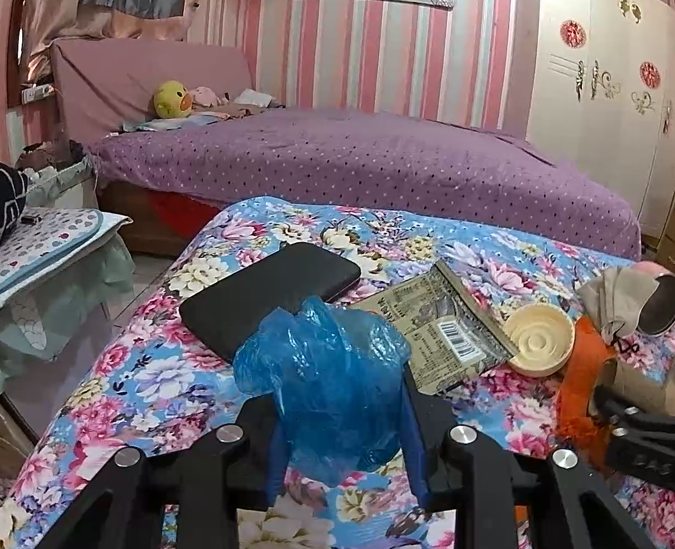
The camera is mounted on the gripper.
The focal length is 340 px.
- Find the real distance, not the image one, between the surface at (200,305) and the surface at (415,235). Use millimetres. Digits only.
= 258
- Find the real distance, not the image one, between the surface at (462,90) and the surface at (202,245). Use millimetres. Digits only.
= 2781
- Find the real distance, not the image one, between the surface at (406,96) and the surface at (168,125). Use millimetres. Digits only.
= 1955
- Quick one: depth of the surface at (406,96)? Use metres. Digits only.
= 2.524
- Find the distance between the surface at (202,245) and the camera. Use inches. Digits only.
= 13.9
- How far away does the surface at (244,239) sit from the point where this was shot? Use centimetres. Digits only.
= 36.5
